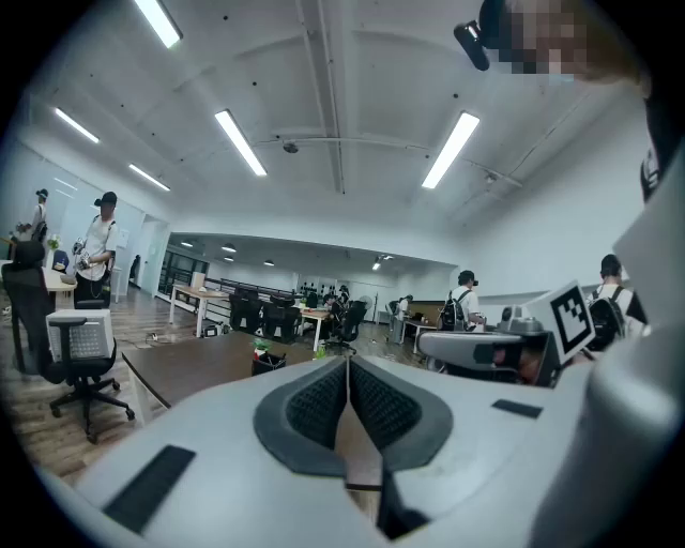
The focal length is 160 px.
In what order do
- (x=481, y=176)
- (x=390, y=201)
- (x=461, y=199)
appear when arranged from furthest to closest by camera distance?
(x=390, y=201), (x=461, y=199), (x=481, y=176)

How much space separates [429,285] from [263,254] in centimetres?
540.0

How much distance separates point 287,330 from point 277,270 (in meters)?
3.10

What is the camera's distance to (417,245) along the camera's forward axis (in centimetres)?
321.3

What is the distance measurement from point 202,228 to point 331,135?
4206 mm

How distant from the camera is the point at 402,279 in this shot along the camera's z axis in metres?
5.19

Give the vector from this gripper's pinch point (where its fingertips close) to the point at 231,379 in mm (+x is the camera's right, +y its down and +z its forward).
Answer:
(-448, 353, 371)

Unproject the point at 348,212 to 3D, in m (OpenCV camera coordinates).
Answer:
(0.064, -1.381, 3.418)

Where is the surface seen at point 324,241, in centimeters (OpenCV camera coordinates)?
(-43.6, -70.8, 333.9)

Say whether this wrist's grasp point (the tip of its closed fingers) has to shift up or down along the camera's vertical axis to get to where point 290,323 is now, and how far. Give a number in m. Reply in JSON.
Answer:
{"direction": "down", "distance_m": 0.673}

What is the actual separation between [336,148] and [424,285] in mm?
4602

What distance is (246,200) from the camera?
360.7 centimetres

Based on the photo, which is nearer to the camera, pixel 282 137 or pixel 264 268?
pixel 282 137

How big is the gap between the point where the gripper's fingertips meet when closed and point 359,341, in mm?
4513

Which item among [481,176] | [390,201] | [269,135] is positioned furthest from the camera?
[390,201]

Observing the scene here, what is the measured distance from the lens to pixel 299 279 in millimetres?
5194

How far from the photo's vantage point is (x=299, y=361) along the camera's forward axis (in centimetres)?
79.7

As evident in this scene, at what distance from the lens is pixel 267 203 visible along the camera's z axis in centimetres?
355.3

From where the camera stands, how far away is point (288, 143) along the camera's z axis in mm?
1679

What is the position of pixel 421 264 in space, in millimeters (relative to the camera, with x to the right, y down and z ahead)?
(2542, -333, 5110)

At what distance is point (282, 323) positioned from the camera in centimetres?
219.3

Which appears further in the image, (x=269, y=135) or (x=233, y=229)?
(x=233, y=229)

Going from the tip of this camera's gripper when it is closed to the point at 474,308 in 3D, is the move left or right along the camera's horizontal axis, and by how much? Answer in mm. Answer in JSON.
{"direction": "right", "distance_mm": 1592}

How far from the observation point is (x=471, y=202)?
2458mm

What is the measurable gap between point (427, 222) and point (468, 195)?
3.372ft

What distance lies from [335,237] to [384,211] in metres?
1.24

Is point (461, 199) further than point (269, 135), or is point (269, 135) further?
point (461, 199)
